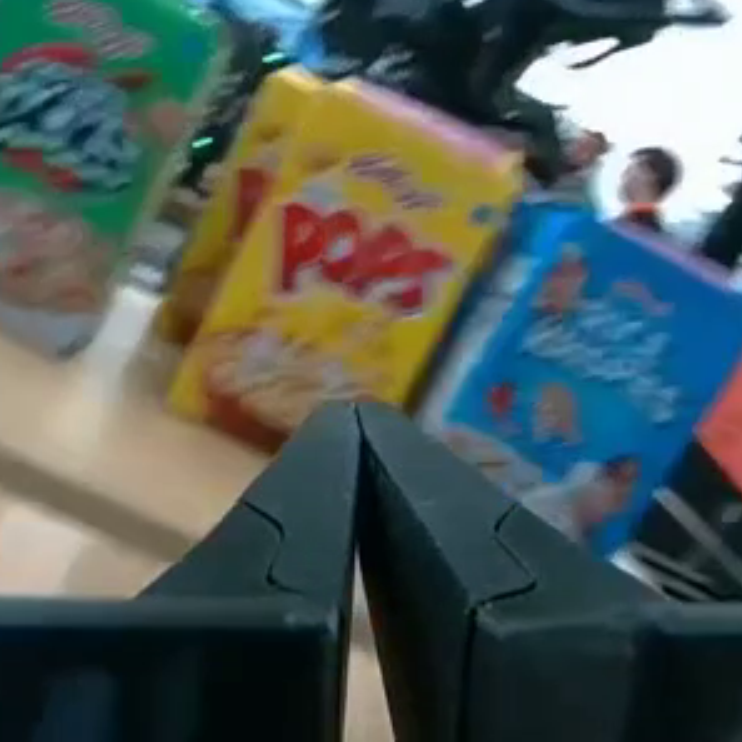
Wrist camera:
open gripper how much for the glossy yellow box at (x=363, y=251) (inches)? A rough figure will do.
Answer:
3 in.
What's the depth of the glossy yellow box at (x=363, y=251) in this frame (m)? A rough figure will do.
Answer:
0.27 m.
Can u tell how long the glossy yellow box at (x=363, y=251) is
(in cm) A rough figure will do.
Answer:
13 cm.
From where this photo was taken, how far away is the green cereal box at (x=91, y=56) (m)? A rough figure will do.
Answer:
0.26 m.
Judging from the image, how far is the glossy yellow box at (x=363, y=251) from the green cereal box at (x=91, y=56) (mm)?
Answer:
109 mm.
